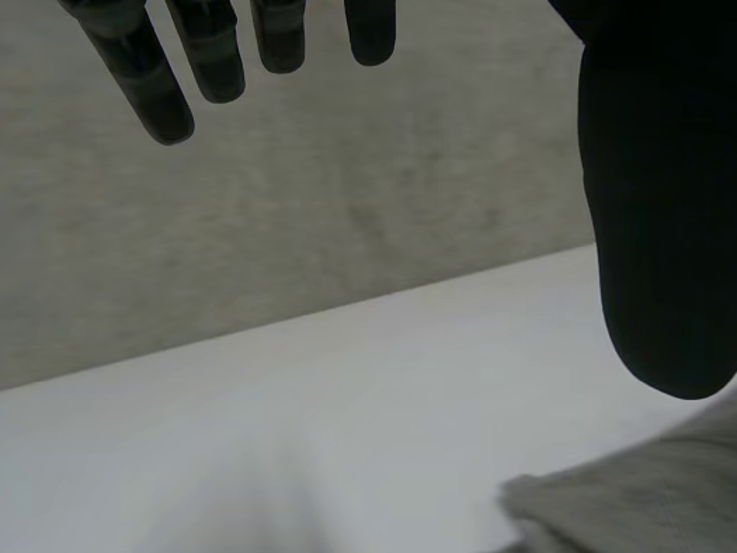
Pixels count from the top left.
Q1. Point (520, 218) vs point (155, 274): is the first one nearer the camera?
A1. No.

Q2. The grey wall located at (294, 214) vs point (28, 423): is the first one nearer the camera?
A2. No.

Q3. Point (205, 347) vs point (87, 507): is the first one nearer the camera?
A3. No.

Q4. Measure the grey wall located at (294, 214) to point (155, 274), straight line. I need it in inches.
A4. 6.9 inches.

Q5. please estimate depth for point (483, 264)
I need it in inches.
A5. 30.5 inches.

